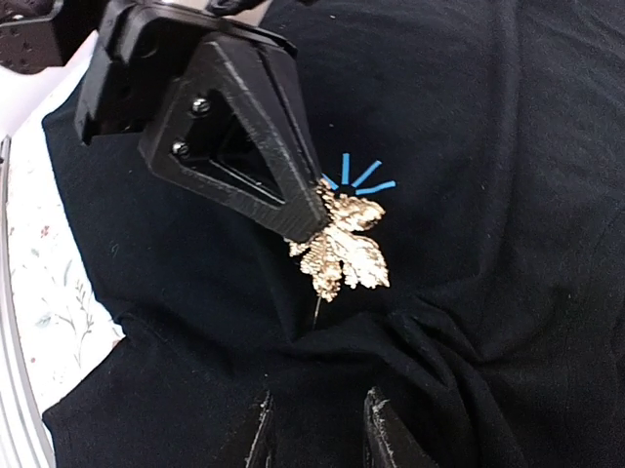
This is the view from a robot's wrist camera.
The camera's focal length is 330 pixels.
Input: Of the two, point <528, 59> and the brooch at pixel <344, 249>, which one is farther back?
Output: point <528, 59>
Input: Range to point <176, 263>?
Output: 0.174m
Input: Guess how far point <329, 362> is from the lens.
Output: 0.130m
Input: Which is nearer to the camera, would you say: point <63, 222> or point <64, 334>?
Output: point <64, 334>
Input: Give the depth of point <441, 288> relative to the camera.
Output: 0.132m
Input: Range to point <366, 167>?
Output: 0.171m
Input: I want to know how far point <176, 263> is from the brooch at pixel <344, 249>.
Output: 0.107m
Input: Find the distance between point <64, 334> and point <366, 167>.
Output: 0.226m
